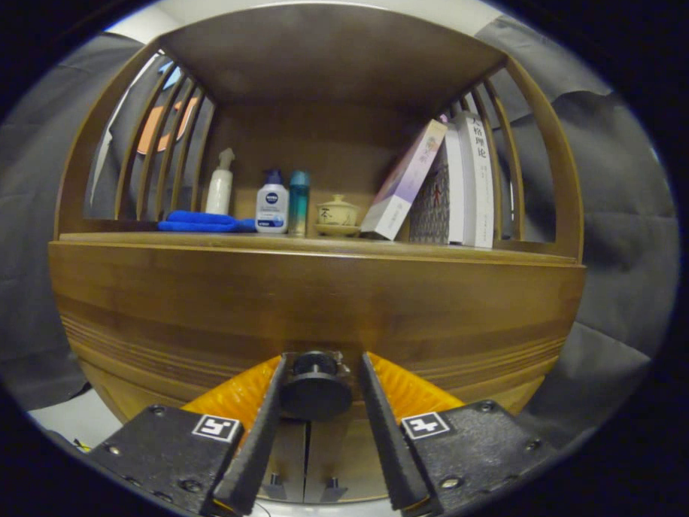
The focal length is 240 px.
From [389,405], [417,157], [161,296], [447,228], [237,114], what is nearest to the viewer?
[389,405]

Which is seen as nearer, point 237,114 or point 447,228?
point 447,228

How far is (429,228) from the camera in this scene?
1.303ft

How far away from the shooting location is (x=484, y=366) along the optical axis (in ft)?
0.503

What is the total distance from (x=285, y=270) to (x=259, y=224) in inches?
12.27

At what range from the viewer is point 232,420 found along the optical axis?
6.0 cm

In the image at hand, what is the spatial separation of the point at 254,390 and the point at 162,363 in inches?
3.90

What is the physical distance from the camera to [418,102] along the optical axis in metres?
0.411

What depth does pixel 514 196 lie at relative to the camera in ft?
0.873

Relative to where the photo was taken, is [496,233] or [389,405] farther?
[496,233]

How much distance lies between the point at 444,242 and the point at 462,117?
0.822 feet

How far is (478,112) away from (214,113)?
1.767ft

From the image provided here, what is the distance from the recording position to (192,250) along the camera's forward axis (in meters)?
0.120

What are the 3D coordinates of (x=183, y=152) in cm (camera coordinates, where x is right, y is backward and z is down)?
(-28.4, -32.3, -22.3)

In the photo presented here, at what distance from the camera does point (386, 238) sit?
30.2cm

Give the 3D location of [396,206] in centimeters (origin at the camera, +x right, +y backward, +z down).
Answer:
(6.7, -29.9, -7.6)

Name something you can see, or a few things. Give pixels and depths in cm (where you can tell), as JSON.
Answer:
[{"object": "bench", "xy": [137, 240]}, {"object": "slim teal bottle", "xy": [299, 202], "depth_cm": 42.4}, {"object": "small lidded cream cup", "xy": [336, 211], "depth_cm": 38.3}, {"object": "white spray bottle", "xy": [220, 183], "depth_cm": 38.4}, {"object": "round dark drawer knob", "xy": [315, 392], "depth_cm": 10.1}, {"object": "folded blue cloth", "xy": [201, 221], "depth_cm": 30.2}]

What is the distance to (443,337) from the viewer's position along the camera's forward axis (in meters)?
0.142
